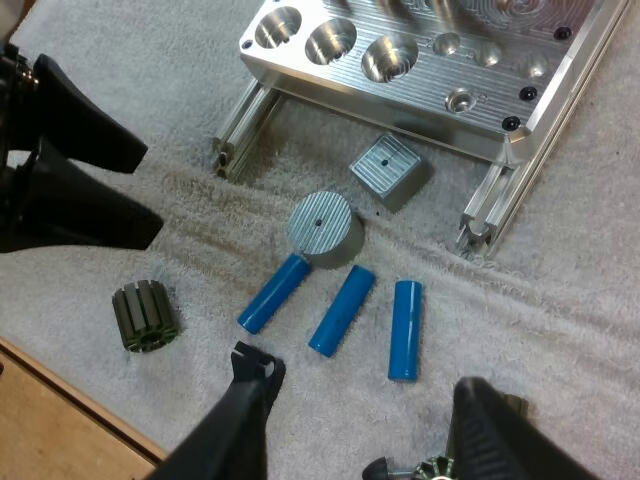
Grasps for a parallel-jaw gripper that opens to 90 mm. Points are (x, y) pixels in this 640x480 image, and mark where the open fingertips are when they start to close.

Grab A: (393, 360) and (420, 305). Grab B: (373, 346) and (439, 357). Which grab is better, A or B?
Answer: B

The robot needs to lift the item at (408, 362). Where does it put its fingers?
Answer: [[377, 331], [437, 333]]

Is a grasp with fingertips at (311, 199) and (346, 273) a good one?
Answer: Yes

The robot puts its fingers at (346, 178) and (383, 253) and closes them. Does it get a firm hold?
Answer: No

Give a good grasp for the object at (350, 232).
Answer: [[287, 216], [335, 284]]

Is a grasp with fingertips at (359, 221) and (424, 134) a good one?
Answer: No

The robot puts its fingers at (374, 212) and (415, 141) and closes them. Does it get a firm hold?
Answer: No

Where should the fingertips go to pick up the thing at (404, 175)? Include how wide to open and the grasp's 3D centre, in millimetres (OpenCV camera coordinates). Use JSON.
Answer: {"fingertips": [[340, 172], [447, 193]], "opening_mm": 86, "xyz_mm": [46, -49, 443]}

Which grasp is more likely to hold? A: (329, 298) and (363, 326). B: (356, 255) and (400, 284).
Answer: A

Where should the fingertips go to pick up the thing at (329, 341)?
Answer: [[323, 301], [368, 325]]

